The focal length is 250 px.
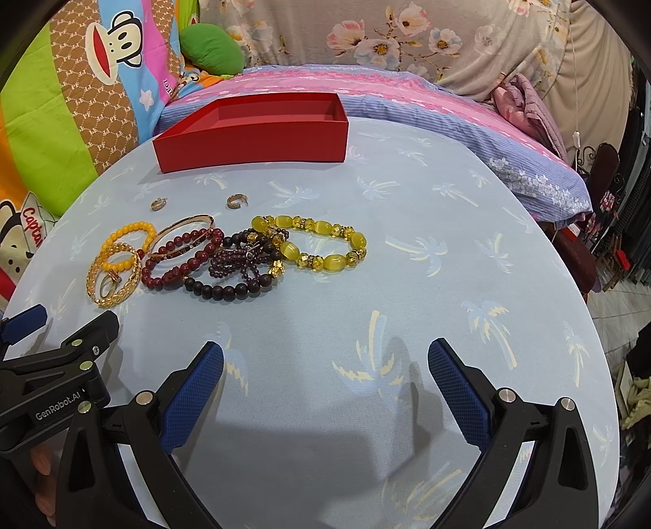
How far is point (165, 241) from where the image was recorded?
0.587ft

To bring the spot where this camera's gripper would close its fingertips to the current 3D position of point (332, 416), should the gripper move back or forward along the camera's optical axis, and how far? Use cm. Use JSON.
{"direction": "back", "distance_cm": 2.2}

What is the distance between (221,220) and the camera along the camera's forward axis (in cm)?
19.6

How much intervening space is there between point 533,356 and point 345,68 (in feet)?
4.123

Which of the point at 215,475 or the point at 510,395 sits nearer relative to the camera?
the point at 510,395

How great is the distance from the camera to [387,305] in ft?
0.490

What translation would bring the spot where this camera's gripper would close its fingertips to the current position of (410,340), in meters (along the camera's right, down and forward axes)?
(0.046, 0.001, 0.005)

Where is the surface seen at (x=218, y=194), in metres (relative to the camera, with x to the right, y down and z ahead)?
(-0.106, -0.078, 0.222)

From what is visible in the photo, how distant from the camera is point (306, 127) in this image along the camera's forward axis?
0.776 feet

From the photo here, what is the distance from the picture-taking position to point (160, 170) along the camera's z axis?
10.53 inches

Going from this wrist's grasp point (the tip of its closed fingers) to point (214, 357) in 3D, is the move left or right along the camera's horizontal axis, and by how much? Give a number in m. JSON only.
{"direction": "left", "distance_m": 0.052}

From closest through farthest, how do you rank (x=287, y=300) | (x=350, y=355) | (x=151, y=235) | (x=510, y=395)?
(x=510, y=395) < (x=350, y=355) < (x=287, y=300) < (x=151, y=235)

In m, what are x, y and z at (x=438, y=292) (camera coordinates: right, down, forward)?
(0.075, 0.012, 0.157)

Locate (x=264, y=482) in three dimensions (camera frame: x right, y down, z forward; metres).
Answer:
(-0.028, 0.094, 0.083)

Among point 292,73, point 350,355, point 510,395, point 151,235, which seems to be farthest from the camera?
point 292,73

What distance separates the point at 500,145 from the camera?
43.0 cm

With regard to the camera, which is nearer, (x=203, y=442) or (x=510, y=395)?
(x=510, y=395)

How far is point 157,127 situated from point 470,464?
76.3 cm

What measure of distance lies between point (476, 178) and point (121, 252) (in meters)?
0.418

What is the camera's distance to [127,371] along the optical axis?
0.108 meters

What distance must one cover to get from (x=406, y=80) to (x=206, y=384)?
3.883 feet

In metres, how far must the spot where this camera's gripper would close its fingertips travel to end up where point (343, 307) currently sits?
0.027

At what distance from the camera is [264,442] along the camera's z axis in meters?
0.096

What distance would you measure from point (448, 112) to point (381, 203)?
19.24 inches

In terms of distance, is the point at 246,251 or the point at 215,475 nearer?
the point at 215,475

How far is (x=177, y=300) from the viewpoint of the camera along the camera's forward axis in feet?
0.474

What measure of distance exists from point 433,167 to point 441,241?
0.153m
